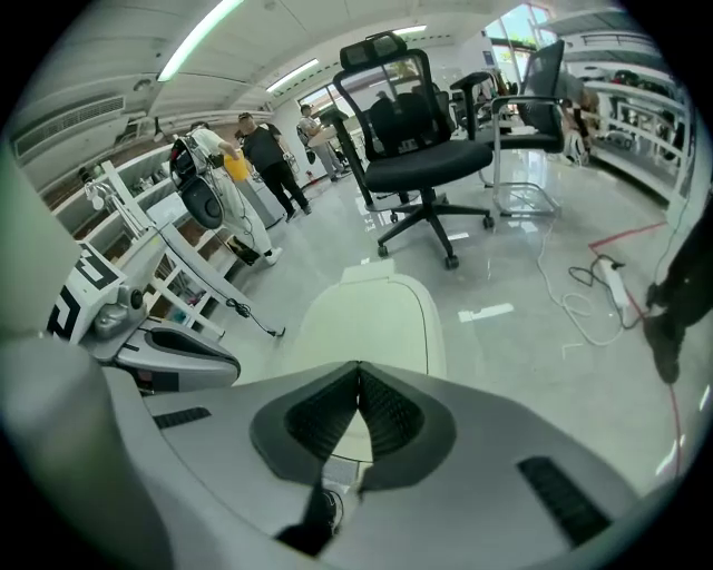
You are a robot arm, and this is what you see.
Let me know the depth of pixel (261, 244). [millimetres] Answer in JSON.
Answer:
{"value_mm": 1457}
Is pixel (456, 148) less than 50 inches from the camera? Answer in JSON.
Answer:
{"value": true}
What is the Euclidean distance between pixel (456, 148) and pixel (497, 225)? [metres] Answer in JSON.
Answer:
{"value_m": 0.499}
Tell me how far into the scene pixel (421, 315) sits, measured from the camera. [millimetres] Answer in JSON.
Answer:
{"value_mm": 199}
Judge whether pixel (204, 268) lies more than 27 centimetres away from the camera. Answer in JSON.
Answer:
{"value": true}
